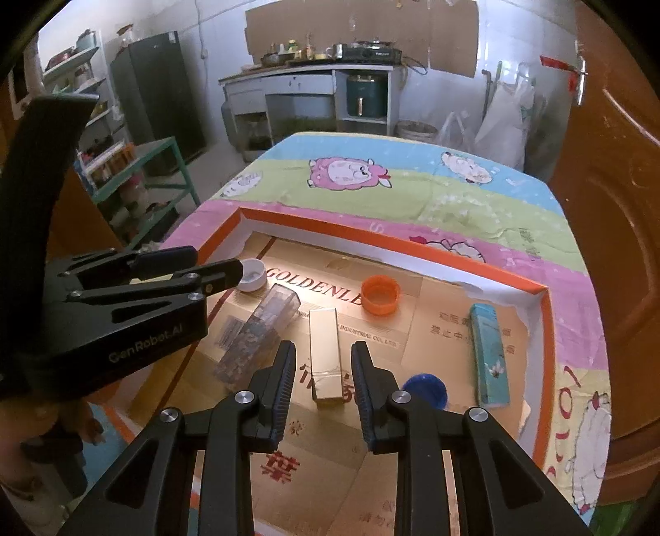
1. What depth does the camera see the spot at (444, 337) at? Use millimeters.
169 mm or so.
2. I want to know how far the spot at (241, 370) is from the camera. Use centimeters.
Its depth is about 14.6 cm.
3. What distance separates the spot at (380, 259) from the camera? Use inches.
Somewhere near 8.4 in.
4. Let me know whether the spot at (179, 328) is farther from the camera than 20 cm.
No
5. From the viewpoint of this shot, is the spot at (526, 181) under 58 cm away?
Yes
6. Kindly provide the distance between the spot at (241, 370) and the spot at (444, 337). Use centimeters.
They're about 14.2 cm apart.
